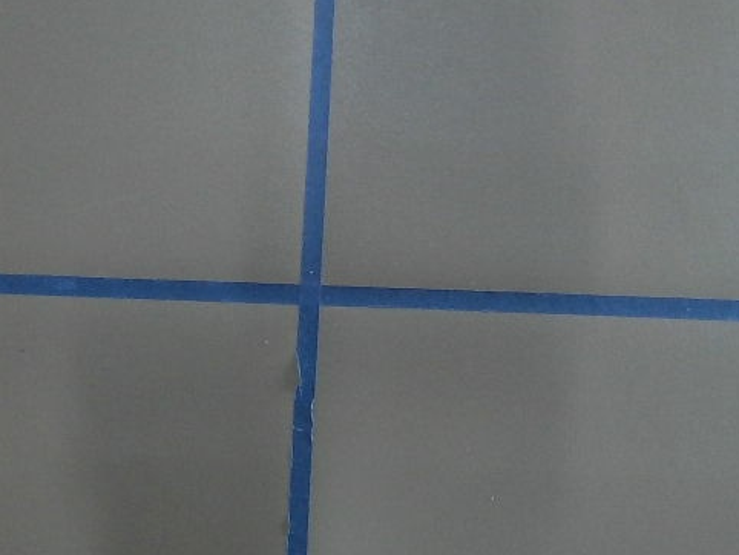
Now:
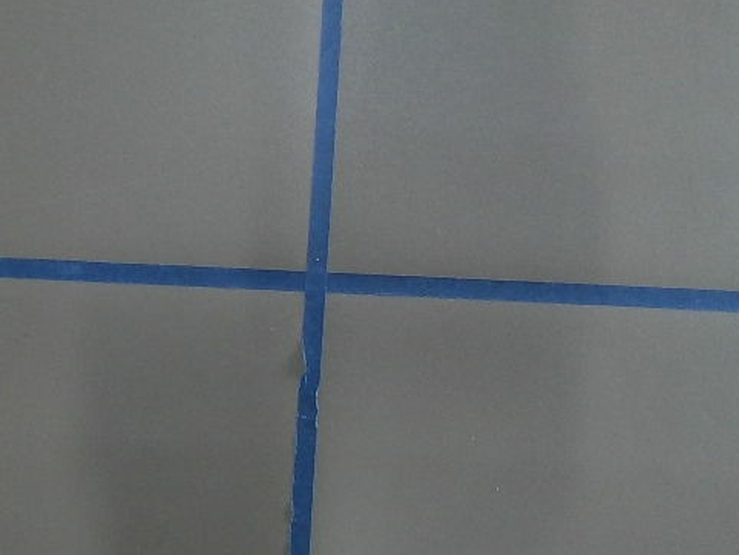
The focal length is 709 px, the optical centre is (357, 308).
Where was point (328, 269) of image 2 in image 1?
[323, 282]
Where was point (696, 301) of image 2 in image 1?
[687, 310]
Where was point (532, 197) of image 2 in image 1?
[523, 208]
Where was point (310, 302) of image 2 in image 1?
[304, 316]
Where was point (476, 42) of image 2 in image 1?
[466, 55]
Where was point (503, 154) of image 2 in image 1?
[494, 166]
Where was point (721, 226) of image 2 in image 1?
[710, 235]
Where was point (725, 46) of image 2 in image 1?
[713, 57]
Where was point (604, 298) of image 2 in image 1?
[596, 308]
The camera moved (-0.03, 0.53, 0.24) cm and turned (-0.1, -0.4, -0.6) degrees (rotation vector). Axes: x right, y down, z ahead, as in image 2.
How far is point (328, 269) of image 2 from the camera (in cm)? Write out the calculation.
Match in image 1: (323, 282)
Lens distortion: small
Without the rotation = (323, 282) rotated by (0.1, 0.4, 0.6) degrees = (328, 280)
Disparity in y = 280 - 269 = 11 px
Pixels from centre = 280 - 308 = -28 px
Depth = (focal length * move down - pixels from centre * move ahead) / disparity = (709 * 0.53 - (-28) * 0.24) / 11 = (375.77 - (-6.72)) / 11 = 382.49 / 11 = 34.8 cm
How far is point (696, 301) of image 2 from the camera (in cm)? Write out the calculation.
Match in image 1: (687, 310)
Lens distortion: small
Without the rotation = (687, 310) rotated by (0.1, 0.4, 0.6) degrees = (693, 312)
Disparity in y = 312 - 301 = 11 px
Pixels from centre = 312 - 308 = 4 px
Depth = (focal length * move down - pixels from centre * move ahead) / disparity = (709 * 0.53 - 4 * 0.24) / 11 = (375.77 - 0.96) / 11 = 374.81 / 11 = 34.1 cm
